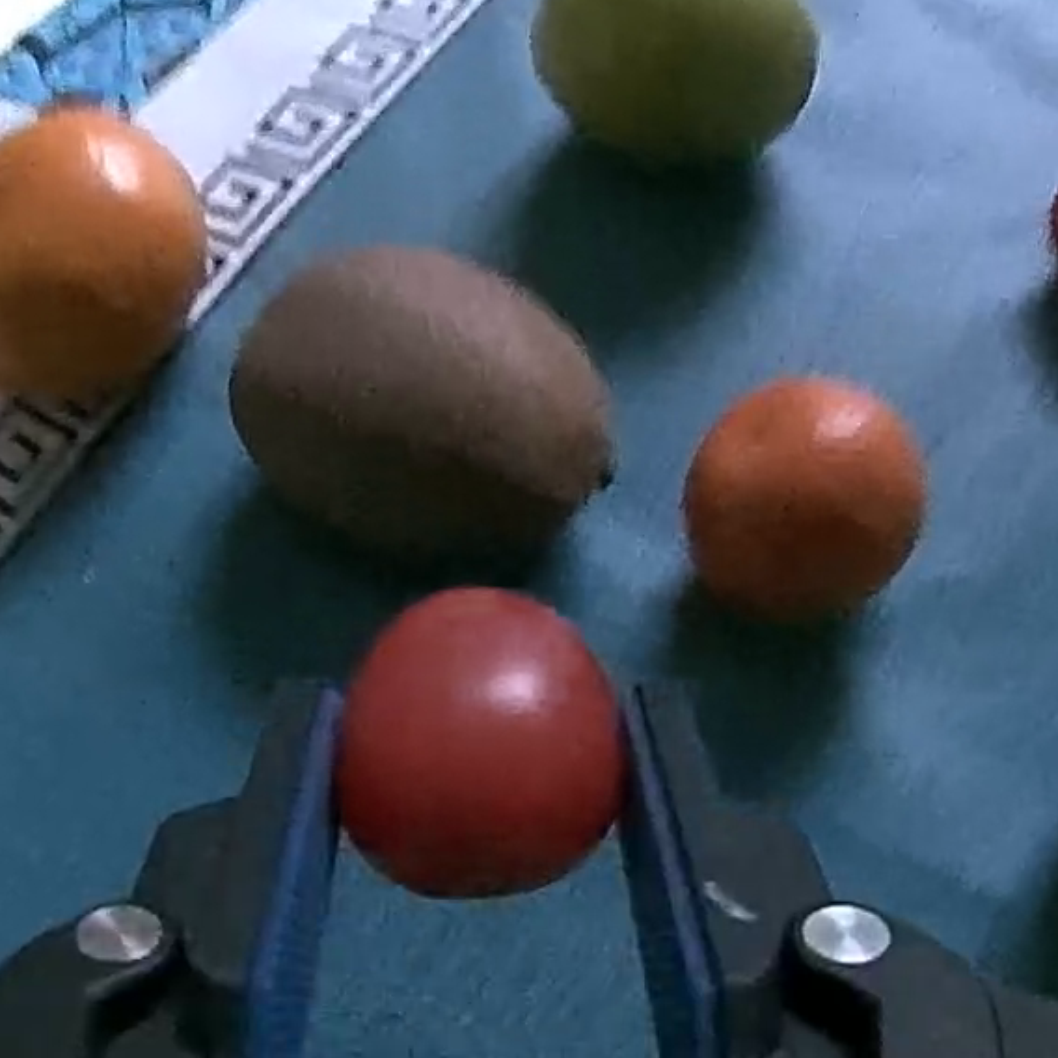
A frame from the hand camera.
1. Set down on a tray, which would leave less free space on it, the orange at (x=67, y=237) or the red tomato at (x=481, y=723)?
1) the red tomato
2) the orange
2)
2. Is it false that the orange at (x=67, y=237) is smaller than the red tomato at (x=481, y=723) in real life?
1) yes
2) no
1)
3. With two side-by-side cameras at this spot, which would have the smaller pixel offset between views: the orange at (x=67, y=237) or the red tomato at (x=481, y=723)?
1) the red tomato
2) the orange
2)
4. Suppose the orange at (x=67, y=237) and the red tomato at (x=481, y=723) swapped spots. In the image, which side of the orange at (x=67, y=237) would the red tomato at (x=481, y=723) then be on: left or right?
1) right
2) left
2)
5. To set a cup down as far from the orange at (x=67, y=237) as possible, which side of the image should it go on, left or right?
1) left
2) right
2)
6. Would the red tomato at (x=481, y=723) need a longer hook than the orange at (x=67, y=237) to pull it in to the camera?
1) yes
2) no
2)
